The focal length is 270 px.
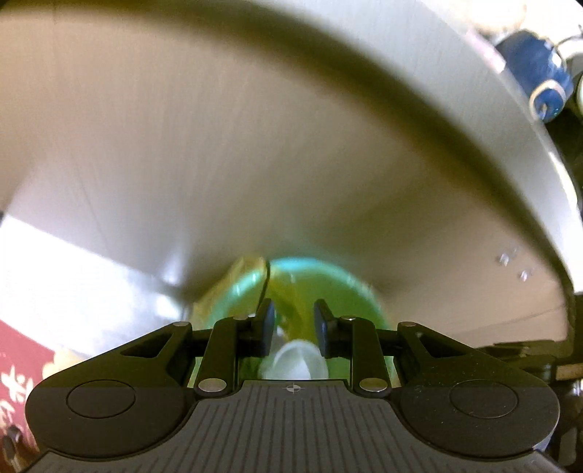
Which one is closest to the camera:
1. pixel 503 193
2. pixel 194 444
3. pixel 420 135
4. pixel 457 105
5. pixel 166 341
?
pixel 194 444

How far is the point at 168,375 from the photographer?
0.060 meters

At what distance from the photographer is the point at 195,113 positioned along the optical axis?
17.3 cm

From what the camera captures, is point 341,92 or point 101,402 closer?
point 101,402

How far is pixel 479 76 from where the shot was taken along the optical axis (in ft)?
0.431

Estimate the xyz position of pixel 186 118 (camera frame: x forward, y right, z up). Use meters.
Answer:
(0.175, -0.078, 0.088)

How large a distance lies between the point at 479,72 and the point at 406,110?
0.217 feet

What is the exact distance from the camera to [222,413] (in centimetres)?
5.0

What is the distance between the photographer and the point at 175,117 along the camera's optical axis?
0.568ft

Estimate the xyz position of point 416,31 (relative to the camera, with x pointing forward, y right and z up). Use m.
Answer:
(0.117, 0.075, 0.127)

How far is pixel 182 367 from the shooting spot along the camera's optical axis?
0.076 meters

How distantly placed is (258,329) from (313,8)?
6.80 inches

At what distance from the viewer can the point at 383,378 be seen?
6.2cm

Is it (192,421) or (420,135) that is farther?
(420,135)

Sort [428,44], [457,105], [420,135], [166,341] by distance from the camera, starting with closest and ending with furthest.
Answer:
1. [166,341]
2. [428,44]
3. [457,105]
4. [420,135]

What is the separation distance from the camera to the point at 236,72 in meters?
0.153

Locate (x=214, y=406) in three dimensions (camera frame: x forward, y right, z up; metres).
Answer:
(0.052, -0.018, -0.039)

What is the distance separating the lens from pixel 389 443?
4.1 centimetres

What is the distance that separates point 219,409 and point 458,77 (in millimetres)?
215

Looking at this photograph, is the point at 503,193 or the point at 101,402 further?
the point at 503,193

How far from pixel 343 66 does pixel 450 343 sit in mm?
166

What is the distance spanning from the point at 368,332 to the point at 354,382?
32 millimetres
